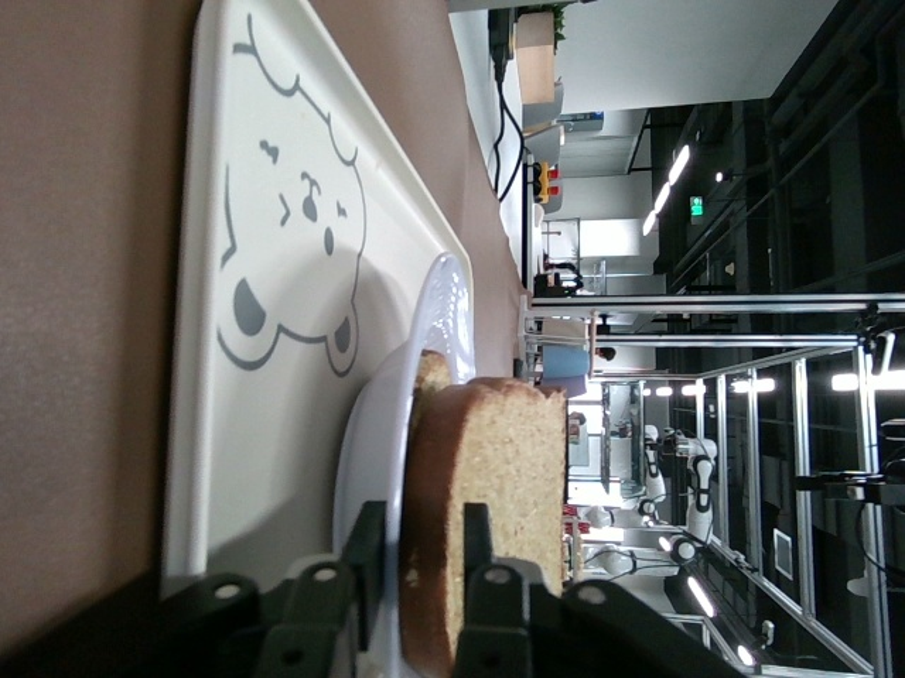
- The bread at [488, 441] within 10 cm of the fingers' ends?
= yes
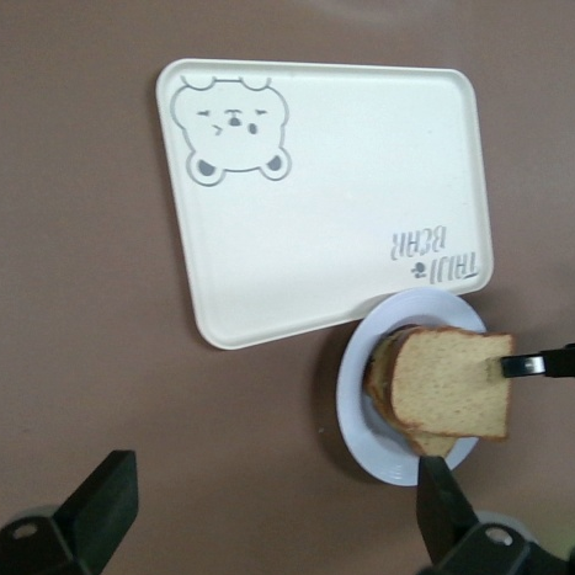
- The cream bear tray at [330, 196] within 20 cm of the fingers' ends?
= no
